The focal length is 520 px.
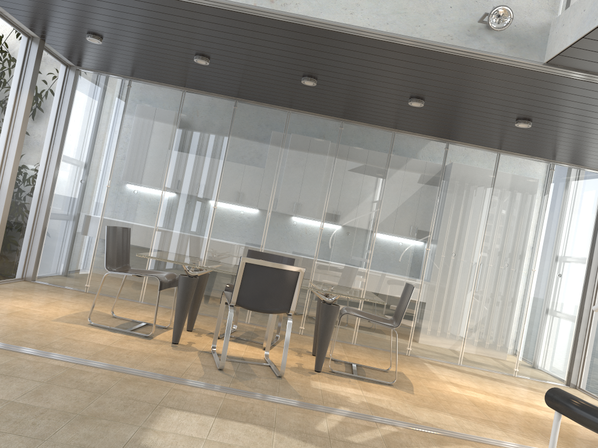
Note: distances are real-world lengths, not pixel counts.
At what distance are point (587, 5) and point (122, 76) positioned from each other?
512 centimetres

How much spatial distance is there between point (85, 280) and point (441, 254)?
437 centimetres

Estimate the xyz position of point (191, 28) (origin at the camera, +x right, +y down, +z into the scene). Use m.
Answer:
(-0.89, -1.63, 4.31)

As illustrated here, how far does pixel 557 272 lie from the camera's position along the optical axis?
20.9 feet

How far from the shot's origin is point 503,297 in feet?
20.9

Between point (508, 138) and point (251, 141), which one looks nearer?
point (508, 138)

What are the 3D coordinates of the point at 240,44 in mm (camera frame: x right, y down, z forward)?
(-506, -1552, 4461)

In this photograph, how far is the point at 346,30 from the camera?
372 centimetres

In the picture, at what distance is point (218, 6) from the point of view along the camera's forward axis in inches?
147

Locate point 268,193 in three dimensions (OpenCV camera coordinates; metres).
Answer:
(-0.38, -0.37, 6.40)

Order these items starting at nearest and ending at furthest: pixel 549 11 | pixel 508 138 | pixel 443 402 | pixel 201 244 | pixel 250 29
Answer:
pixel 549 11
pixel 250 29
pixel 443 402
pixel 508 138
pixel 201 244

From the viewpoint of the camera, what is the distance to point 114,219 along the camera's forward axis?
634 cm

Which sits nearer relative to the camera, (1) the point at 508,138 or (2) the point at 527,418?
(2) the point at 527,418

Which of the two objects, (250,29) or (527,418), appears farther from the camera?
(527,418)

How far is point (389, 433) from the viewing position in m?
3.42

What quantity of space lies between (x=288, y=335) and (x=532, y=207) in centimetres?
383

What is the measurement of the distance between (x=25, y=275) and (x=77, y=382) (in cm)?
367

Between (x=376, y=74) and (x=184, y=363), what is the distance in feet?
9.64

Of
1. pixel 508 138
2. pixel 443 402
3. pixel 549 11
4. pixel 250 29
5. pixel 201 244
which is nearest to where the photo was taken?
pixel 549 11

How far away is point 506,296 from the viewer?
251 inches

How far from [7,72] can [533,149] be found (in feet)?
18.9

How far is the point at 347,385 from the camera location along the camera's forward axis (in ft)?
14.4

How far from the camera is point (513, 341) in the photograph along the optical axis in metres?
6.33
